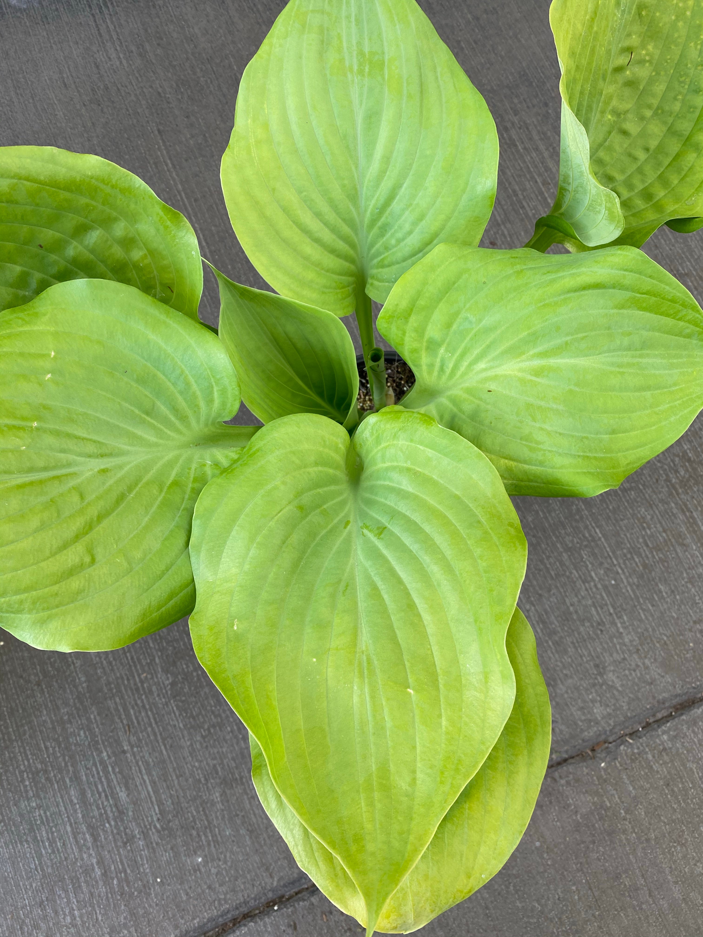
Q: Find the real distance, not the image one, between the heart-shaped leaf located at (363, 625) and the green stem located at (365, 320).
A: 225 mm
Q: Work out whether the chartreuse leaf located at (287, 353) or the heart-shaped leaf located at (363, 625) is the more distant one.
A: the chartreuse leaf
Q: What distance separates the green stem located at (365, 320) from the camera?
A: 605 mm
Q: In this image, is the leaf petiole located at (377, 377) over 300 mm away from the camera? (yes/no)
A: yes
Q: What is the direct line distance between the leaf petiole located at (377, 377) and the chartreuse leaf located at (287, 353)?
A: 78 mm
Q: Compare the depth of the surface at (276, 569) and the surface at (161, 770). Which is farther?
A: the surface at (161, 770)
